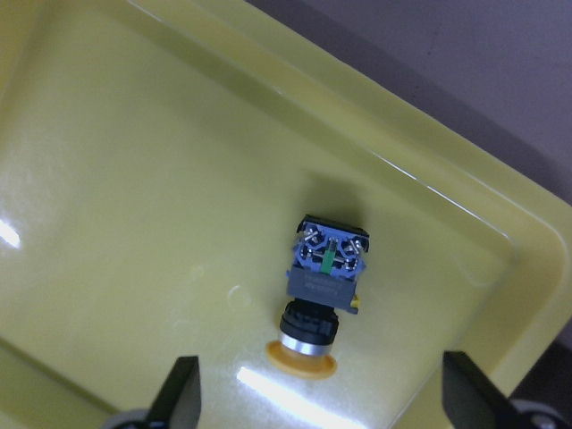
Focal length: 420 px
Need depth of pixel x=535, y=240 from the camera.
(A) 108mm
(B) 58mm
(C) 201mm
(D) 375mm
(C)
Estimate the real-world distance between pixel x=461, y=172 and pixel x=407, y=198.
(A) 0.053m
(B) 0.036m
(B)
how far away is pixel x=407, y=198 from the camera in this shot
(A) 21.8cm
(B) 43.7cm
(A)
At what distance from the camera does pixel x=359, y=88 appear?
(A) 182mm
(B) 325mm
(A)
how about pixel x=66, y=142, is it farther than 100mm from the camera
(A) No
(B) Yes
(B)
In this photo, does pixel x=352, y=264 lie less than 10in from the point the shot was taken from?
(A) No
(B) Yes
(B)
